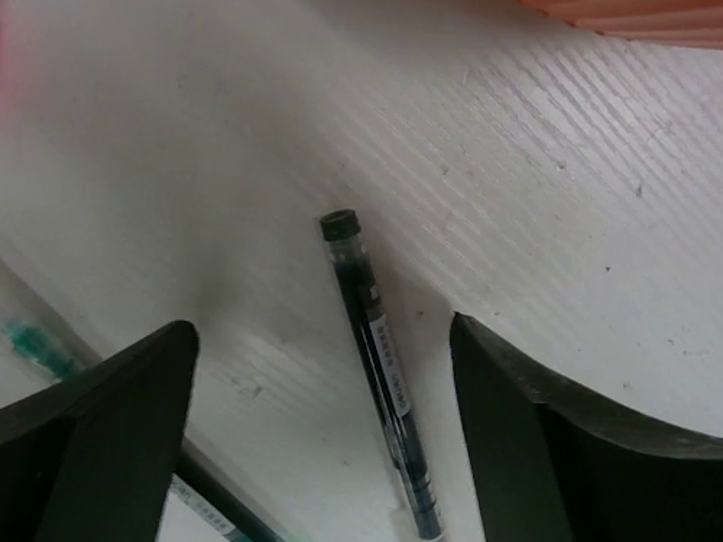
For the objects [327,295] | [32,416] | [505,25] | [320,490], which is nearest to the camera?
[32,416]

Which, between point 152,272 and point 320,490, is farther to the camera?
point 320,490

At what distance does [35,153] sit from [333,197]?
73 mm

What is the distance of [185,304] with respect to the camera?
151 mm

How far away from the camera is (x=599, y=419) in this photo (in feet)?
0.267

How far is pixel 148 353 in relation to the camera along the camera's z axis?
0.114 metres

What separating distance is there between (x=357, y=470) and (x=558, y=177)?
10.1 centimetres

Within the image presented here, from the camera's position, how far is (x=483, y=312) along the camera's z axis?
15.5cm

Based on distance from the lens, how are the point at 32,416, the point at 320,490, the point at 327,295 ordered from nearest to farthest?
1. the point at 32,416
2. the point at 327,295
3. the point at 320,490

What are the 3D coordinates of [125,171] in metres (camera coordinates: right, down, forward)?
(-0.058, -0.024, 0.137)

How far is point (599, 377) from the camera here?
16.3 centimetres

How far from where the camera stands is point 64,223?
0.142m

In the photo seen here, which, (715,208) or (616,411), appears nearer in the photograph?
(616,411)

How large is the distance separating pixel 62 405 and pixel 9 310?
0.079 meters

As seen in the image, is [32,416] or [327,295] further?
[327,295]

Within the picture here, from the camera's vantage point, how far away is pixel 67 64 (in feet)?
0.420

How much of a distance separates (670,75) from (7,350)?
0.605 feet

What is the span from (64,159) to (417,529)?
0.480 ft

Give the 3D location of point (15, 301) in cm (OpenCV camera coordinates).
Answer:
(-9.3, 0.8, 14.9)

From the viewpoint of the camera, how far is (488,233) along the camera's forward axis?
0.481 ft

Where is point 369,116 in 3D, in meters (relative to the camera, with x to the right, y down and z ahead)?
(0.002, -0.037, 0.135)

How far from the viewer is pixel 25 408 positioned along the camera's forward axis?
0.286 ft
